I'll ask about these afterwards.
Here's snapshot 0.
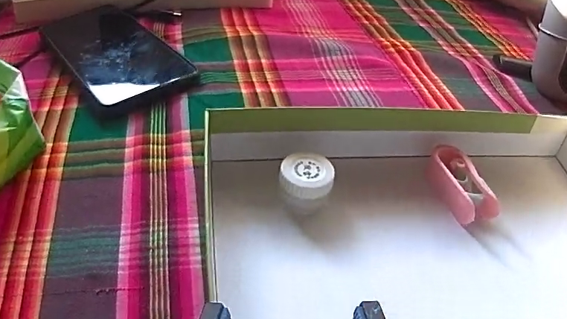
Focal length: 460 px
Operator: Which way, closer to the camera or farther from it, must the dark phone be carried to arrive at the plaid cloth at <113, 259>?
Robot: closer
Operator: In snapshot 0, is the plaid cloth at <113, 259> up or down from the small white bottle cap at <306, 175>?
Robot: down
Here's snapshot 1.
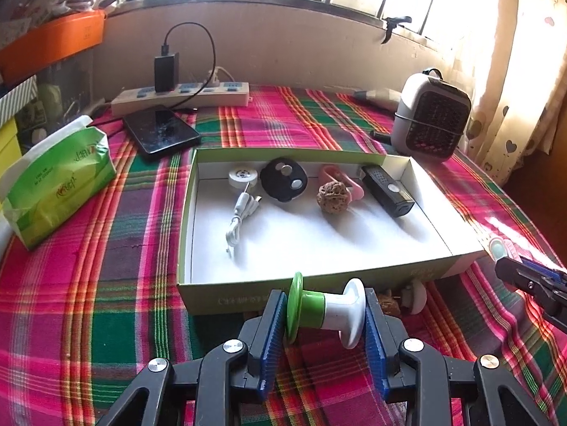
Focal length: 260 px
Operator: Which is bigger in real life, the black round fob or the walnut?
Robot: black round fob
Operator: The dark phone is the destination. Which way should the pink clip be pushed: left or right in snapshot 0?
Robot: left
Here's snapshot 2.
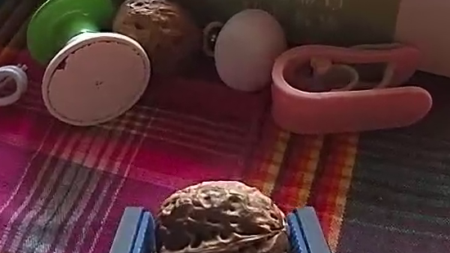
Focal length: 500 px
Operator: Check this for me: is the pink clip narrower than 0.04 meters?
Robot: Yep.
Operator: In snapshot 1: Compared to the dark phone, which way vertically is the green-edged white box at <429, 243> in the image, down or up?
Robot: down
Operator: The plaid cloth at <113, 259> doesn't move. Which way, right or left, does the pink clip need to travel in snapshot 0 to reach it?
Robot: left
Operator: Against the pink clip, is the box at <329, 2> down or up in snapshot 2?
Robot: up
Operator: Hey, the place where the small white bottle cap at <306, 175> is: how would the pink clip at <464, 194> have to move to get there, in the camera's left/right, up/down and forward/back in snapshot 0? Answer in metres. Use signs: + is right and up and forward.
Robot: [-0.083, 0.009, -0.005]
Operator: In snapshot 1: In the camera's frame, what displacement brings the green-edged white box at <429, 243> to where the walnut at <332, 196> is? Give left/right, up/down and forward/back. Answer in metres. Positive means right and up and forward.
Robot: [-0.099, 0.042, -0.024]
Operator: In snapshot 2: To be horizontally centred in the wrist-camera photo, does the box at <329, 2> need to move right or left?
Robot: left
